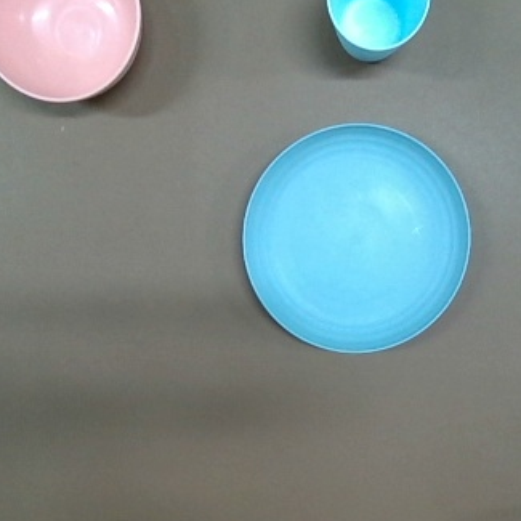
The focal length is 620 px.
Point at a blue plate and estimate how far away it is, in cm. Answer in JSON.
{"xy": [358, 239], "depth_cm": 55.8}
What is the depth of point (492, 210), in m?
0.56
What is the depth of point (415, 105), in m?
0.54
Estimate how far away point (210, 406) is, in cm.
59.4
